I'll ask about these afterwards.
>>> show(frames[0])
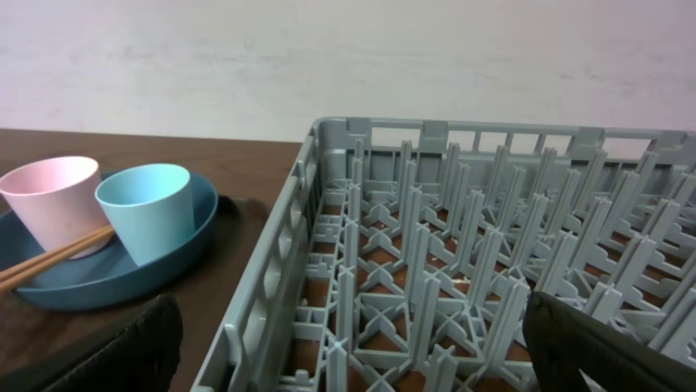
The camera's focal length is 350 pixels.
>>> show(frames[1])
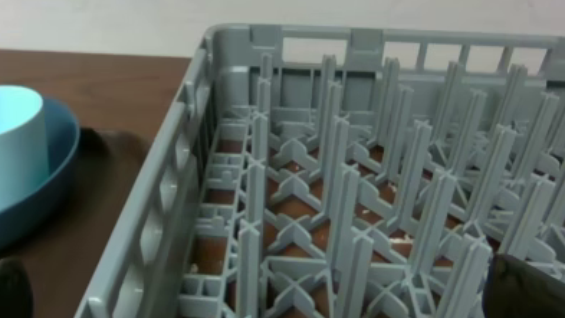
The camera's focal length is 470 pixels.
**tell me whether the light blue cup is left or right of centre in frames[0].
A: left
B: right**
A

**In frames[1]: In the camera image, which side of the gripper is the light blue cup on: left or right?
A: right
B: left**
B

